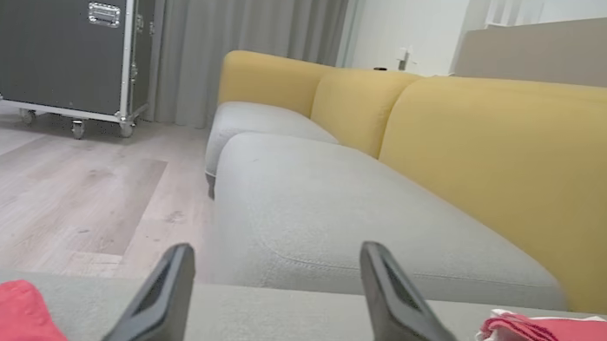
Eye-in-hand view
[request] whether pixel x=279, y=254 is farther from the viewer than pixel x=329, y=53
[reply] no
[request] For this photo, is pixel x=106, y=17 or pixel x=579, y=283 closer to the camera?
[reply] I'd say pixel x=579, y=283.
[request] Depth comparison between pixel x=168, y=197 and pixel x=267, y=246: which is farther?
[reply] My answer is pixel x=168, y=197.
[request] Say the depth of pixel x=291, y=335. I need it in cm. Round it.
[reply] The camera is 34 cm from pixel x=291, y=335.
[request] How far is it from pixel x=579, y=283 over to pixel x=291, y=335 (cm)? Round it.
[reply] Roughly 65 cm in a straight line.
